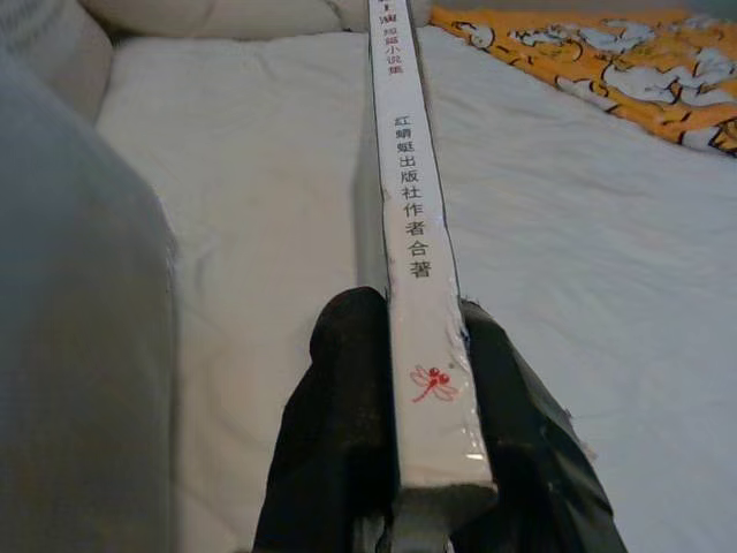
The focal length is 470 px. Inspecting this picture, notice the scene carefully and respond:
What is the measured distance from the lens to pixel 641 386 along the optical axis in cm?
33.3

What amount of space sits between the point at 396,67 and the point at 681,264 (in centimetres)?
45.3

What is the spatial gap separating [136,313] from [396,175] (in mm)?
210

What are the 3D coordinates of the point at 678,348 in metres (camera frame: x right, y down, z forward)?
(0.240, 0.055, 0.364)

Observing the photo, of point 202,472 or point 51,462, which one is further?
point 202,472

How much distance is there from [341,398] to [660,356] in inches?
14.61

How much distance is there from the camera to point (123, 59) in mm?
802

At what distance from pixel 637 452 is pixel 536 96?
644 mm

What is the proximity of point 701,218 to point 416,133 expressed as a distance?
55.5cm

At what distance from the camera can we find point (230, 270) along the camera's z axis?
397 mm

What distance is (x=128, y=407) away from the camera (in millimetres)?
209

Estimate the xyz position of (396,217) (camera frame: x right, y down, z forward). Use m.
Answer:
(0.004, -0.011, 0.083)

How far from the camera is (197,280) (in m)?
0.38

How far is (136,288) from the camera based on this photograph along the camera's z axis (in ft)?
0.85

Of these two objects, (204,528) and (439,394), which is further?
(204,528)

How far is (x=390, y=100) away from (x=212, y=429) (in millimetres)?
241

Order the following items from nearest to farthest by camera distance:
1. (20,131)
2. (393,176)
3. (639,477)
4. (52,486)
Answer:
1. (393,176)
2. (52,486)
3. (20,131)
4. (639,477)

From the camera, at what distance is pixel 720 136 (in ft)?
2.12

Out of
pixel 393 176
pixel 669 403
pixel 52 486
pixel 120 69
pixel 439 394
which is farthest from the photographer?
pixel 120 69

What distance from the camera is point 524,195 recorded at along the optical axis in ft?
1.73

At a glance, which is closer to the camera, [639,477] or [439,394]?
[439,394]

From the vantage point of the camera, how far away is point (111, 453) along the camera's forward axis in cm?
18.6

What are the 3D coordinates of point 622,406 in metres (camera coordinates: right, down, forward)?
(0.171, 0.087, 0.318)
